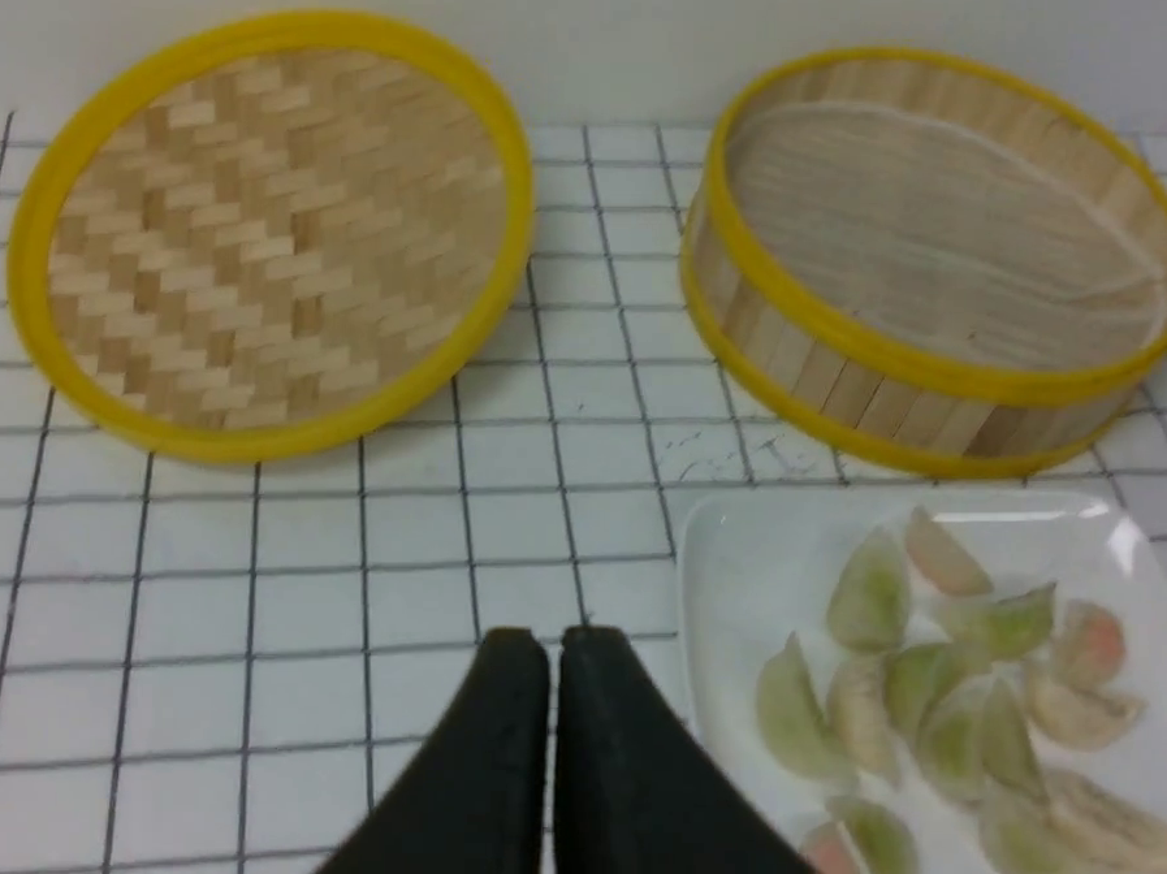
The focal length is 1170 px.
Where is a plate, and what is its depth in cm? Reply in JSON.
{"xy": [766, 544], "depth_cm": 54.4}
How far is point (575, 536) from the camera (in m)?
0.550
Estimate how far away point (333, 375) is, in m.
0.556
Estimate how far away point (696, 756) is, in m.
0.090
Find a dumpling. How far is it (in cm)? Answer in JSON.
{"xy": [871, 592], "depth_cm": 52.7}
